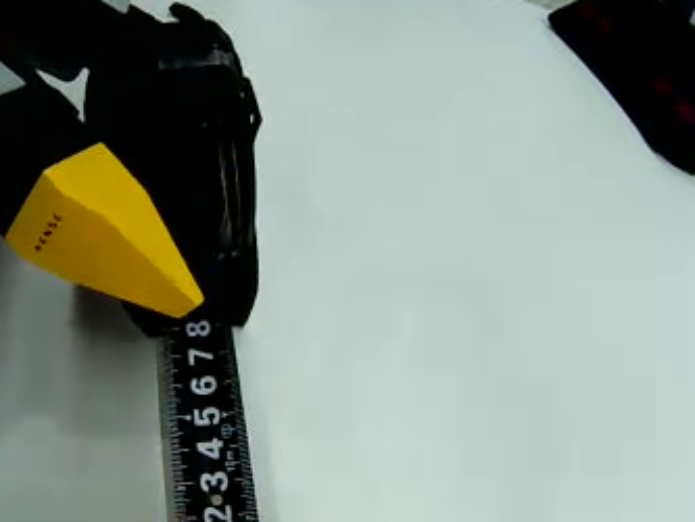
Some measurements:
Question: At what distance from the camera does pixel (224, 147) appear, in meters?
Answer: Depth: 0.114 meters.

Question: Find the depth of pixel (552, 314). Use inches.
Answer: 7.2 inches, roughly.

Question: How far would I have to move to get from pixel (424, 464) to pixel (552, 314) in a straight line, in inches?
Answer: Around 3.6 inches.

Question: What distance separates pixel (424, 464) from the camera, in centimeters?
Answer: 13.7 centimeters.

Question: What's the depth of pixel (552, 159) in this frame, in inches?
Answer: Close to 9.7 inches.

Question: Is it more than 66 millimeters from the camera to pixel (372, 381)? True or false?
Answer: True

